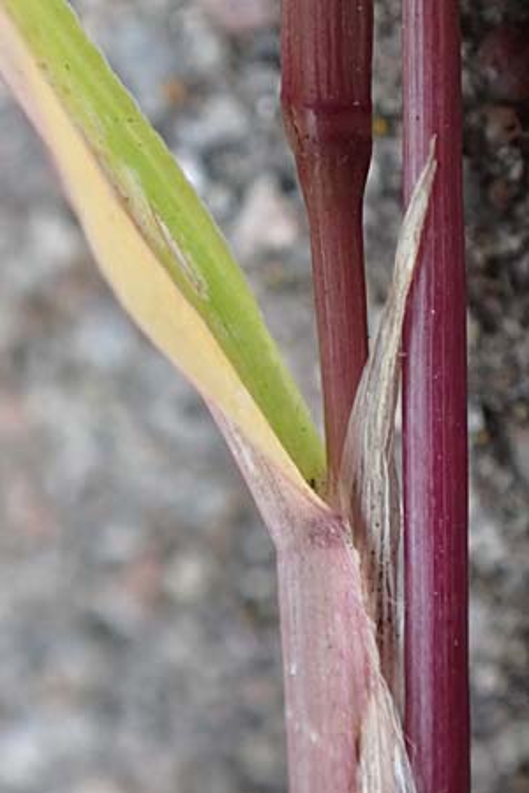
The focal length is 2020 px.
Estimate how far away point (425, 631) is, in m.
0.044
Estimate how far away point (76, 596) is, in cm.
6.2
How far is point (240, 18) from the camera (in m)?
0.060
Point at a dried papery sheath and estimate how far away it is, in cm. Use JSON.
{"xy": [378, 444], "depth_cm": 4.4}
